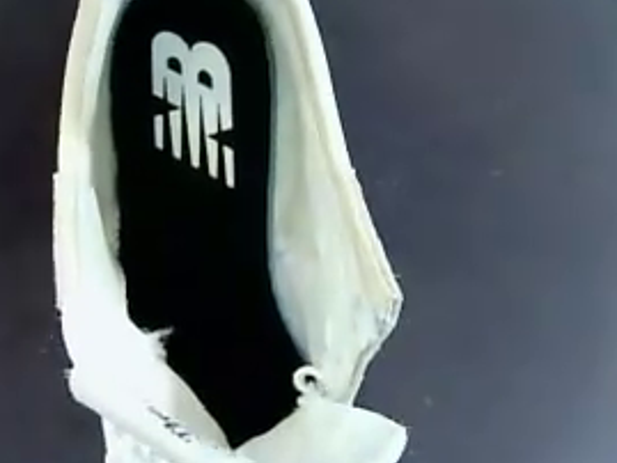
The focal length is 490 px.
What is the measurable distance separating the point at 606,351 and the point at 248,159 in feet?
0.840

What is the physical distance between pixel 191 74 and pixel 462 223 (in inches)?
5.78

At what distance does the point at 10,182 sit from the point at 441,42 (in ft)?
0.716

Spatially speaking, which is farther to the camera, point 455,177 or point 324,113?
point 455,177

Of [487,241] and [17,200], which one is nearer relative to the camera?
[17,200]

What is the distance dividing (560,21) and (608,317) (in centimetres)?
18.0

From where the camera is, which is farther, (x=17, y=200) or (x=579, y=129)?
(x=579, y=129)

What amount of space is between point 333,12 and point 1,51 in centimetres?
15.8

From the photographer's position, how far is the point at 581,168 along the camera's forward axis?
24.8cm

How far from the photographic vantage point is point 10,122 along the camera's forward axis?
0.625ft

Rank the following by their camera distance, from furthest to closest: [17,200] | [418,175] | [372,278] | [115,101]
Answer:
[418,175]
[17,200]
[115,101]
[372,278]

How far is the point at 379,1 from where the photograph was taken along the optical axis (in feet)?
0.714

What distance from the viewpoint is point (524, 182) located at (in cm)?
24.1

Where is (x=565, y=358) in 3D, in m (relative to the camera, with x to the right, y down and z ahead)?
(0.160, 0.070, 0.260)

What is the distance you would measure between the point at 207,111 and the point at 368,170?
8.5 centimetres

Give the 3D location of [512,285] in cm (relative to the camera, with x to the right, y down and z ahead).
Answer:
(11.2, 2.5, 24.6)

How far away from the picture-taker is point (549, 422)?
10.38 inches

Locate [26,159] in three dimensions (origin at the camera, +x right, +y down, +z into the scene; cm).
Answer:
(-12.7, -3.8, 19.4)

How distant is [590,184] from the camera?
0.250m

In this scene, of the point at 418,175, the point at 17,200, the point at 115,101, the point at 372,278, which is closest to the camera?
the point at 372,278

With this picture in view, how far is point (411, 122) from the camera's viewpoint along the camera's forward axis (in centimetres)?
22.6

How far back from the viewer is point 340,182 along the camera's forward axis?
12.6cm

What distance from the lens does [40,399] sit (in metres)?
0.205
